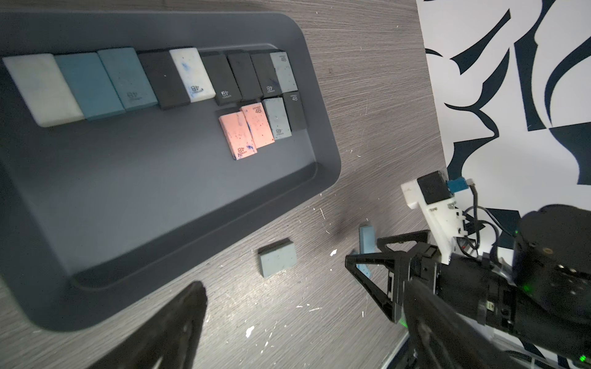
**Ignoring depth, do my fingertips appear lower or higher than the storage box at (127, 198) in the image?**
lower

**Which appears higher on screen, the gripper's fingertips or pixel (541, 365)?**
the gripper's fingertips

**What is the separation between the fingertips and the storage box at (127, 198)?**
7 inches

